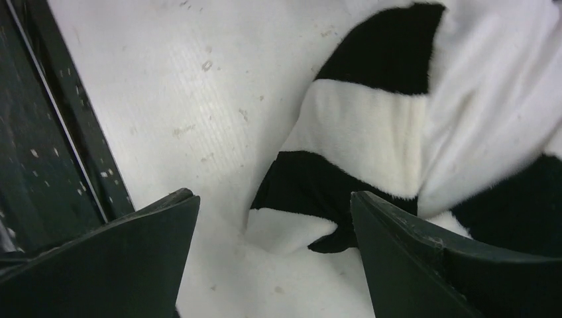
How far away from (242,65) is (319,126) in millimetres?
119

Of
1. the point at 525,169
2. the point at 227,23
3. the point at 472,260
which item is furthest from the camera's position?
the point at 227,23

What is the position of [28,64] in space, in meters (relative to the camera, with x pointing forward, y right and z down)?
(0.229, -0.201, -0.076)

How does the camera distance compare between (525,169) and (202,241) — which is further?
(202,241)

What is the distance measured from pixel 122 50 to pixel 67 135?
88 mm

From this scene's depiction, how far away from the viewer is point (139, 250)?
8.6cm

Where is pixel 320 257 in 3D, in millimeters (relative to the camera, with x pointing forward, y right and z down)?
(329, 48, 113)

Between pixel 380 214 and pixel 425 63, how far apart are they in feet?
0.430

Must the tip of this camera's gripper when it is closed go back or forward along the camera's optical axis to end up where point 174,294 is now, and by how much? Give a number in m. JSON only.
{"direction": "back", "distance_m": 0.034}

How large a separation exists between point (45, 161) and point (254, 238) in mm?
193

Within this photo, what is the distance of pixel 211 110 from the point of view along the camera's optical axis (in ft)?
0.931

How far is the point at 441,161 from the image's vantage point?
0.611 feet

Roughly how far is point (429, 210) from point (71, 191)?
0.277 m

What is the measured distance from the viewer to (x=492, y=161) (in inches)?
7.10

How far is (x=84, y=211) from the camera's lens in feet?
0.787

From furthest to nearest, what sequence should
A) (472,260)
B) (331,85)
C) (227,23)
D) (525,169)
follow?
(227,23) > (331,85) > (525,169) > (472,260)

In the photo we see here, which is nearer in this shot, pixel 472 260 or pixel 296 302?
pixel 472 260

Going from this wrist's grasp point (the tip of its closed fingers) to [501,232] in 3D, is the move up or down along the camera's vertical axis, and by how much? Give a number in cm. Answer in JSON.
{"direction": "down", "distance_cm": 2.8}

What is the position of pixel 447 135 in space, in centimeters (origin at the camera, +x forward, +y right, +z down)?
(18.6, 11.0, -1.5)

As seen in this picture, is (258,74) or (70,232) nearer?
(70,232)

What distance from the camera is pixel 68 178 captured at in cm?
23.6

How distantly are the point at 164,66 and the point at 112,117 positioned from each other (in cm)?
6.6

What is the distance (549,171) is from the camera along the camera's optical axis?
167 millimetres

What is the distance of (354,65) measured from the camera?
0.717ft

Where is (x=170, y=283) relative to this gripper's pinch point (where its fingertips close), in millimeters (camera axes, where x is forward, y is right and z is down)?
(-38, -39, 31)

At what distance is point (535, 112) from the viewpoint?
0.177m

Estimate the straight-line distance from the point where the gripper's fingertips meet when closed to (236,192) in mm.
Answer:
150
